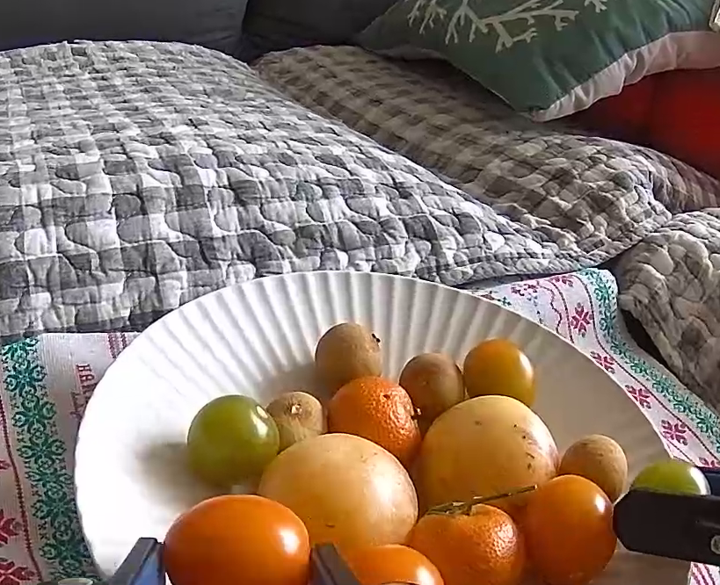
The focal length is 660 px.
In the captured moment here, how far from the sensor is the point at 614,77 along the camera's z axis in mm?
487

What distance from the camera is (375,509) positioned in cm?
18.0

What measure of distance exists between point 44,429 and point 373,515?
0.438ft

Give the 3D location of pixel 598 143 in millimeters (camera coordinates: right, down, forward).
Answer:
(184, -118, 472)

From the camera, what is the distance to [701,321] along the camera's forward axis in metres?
0.359

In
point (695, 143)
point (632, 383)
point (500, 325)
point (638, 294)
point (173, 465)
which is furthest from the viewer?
point (695, 143)

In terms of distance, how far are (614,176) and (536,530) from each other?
31.2 centimetres

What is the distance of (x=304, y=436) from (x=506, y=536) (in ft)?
0.245

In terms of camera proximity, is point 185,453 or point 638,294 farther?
point 638,294

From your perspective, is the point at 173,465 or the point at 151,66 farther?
the point at 151,66

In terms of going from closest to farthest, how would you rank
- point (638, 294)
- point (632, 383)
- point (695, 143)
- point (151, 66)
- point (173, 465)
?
point (173, 465) → point (632, 383) → point (638, 294) → point (695, 143) → point (151, 66)

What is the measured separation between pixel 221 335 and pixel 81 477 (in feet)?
0.306

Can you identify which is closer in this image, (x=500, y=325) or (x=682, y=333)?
(x=500, y=325)

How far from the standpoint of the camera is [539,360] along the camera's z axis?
0.275 metres

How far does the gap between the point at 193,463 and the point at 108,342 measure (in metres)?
0.090

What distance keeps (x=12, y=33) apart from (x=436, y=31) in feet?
1.460

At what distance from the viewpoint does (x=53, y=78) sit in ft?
1.758

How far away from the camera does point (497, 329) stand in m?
0.287

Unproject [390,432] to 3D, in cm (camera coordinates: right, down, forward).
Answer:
(1.1, 4.7, 22.1)

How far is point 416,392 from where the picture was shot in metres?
0.244

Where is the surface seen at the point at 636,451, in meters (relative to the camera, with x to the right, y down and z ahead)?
(0.109, 0.056, 0.231)

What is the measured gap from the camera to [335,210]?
13.61 inches

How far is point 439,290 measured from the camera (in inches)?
11.73
